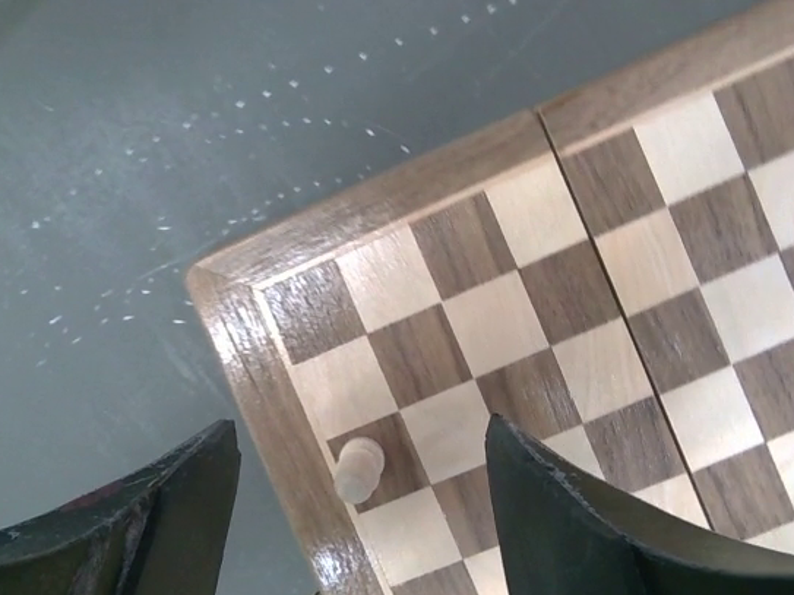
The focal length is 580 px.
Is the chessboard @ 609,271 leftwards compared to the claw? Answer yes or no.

no

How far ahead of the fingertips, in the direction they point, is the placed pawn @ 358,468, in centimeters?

~1.0 centimeters

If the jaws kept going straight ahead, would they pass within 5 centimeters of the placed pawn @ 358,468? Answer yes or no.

yes

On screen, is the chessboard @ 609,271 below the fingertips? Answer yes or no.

no

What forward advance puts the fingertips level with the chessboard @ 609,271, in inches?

~2.9 inches

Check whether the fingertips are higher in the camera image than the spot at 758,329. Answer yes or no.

no

